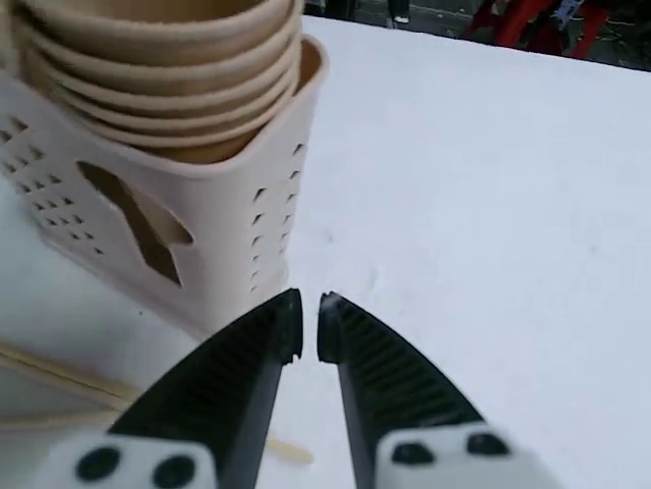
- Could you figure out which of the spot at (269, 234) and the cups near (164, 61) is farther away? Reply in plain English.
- The spot at (269, 234), it's more distant.
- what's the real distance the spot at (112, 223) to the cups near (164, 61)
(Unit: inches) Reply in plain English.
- Roughly 4.0 inches.
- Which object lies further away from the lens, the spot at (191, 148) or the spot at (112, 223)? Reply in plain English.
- The spot at (112, 223) is further.
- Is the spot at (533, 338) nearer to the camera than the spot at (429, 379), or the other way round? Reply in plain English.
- The spot at (429, 379) sits closer.
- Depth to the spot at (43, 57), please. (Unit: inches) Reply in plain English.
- Depth: 4.5 inches.
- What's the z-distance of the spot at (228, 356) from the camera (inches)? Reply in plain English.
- The depth is 4.2 inches.
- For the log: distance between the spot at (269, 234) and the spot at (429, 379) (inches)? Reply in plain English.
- Best guess: 4.5 inches.
